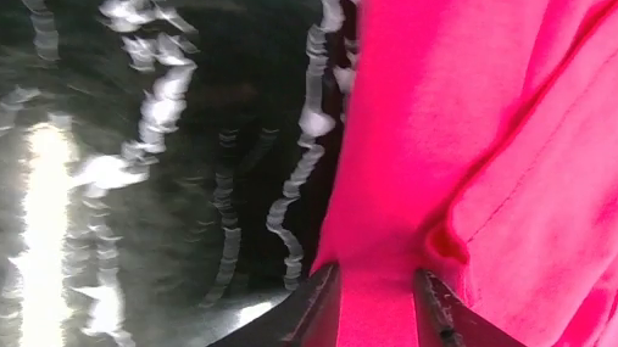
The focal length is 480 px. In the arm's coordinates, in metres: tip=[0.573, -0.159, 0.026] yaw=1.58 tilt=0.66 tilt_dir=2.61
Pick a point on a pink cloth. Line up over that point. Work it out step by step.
Pink cloth: at (556, 146)
Going straight down, the gripper lands at: (372, 274)
Error right in the image ≈ 0.066 m
Error up in the image ≈ 0.037 m
Image right, in the arm's axes = (cos(yaw), sin(yaw)) = (cos(1.58), sin(1.58)) = (-0.009, 1.000)
Image up, in the arm's axes = (-sin(yaw), cos(yaw)) = (-1.000, -0.009)
Move = error right × image right + error up × image up = 0.066 × (-0.009, 1.000) + 0.037 × (-1.000, -0.009) = (-0.038, 0.066) m
Goal = tip + move = (0.573, -0.159) + (-0.038, 0.066) = (0.535, -0.093) m
Length of the move = √((-0.038)² + 0.066²) = 0.076 m
Already lined up (within 0.02 m)? 0.076 ≥ 0.02, so no
